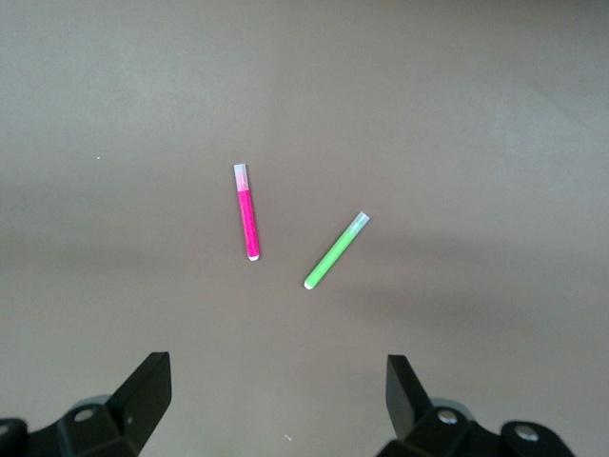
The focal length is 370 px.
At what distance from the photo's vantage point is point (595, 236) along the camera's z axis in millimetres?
511

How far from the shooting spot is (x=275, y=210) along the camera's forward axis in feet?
1.667

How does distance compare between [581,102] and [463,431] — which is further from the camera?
[581,102]

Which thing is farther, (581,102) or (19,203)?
(19,203)

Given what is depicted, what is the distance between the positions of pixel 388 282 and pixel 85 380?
1.614ft

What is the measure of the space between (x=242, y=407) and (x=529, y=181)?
1.764 ft

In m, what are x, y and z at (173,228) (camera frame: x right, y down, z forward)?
(-0.187, -0.003, 0.515)

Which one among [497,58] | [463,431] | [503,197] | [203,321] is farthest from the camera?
[203,321]

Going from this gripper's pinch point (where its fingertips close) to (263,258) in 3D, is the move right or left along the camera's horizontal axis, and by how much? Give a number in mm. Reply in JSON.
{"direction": "left", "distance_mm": 51}

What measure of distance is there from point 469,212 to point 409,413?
0.441 metres

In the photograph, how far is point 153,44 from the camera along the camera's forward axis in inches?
18.29

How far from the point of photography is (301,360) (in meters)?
0.557

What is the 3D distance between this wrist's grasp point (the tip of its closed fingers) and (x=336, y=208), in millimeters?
358

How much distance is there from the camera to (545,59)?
46.3 cm

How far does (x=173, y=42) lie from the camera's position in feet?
1.522

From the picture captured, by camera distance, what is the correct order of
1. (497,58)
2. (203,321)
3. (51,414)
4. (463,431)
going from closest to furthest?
(463,431)
(497,58)
(203,321)
(51,414)

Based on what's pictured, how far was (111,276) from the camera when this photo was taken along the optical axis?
532mm

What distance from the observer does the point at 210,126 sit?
48.5 centimetres

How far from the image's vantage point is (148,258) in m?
0.525

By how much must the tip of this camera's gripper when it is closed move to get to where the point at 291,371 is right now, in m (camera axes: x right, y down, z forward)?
(-0.012, 0.157, 0.397)

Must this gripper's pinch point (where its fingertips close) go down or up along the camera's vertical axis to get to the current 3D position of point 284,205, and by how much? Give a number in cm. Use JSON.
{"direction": "up", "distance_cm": 9.4}

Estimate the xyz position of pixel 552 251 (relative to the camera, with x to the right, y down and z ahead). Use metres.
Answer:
(0.347, 0.031, 0.515)

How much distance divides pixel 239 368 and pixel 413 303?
0.920ft

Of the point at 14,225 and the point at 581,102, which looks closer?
the point at 581,102

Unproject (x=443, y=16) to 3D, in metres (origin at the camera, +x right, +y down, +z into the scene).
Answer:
(0.171, -0.266, 0.454)

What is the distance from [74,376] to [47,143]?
0.354 m

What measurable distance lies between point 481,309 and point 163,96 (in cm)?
53.3
